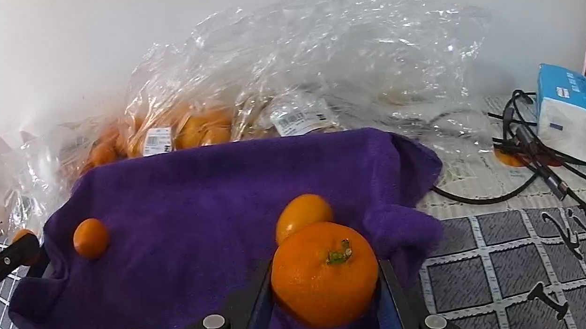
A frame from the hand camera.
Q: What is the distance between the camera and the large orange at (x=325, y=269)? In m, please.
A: I'd estimate 0.095 m.
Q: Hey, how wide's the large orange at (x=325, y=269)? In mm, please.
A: Roughly 39 mm.
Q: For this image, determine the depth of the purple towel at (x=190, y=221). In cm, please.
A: 22.2 cm.
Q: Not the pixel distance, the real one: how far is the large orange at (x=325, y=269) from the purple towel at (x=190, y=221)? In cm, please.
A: ~17.0 cm
